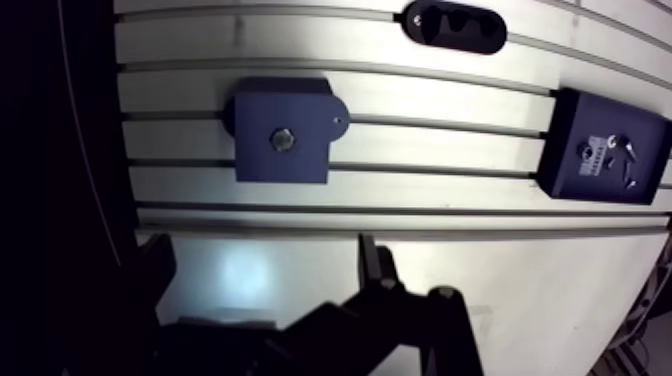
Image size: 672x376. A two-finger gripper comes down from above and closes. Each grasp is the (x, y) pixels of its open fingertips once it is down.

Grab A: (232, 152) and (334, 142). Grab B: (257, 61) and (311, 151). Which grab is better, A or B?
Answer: A

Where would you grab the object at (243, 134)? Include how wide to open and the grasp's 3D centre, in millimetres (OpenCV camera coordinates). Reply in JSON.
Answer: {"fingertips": [[230, 126], [337, 129]], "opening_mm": 90, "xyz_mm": [-40, -59, 314]}

